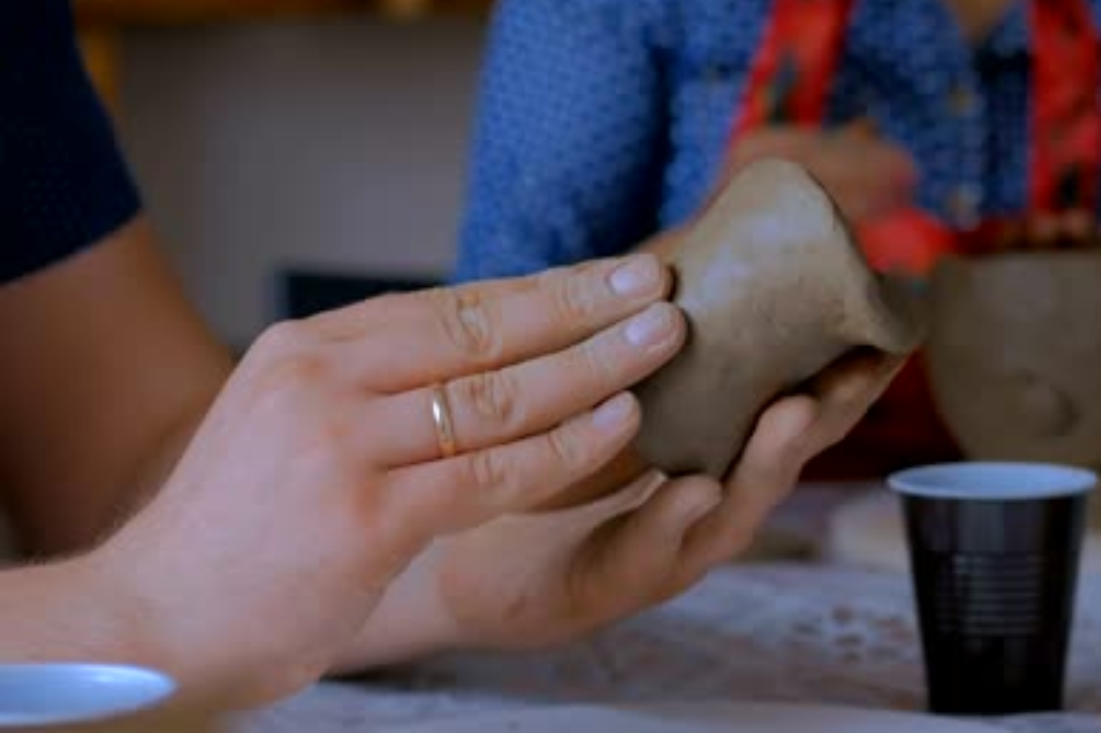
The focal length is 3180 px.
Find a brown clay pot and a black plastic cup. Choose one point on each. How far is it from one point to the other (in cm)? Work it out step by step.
Brown clay pot: at (760, 320), depth ~ 92.2 cm
Black plastic cup: at (994, 580), depth ~ 99.9 cm
Difference in the image plane ~ 11.1 cm
Depth difference = 99.9 - 92.2 = 7.7 cm
Distance = sqrt(difference in the image plane**2 + depth difference**2) = sqrt(11.1**2 + 7.7**2) = 13.5 cm
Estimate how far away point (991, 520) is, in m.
0.993
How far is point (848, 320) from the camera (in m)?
0.918
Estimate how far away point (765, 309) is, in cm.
92.2
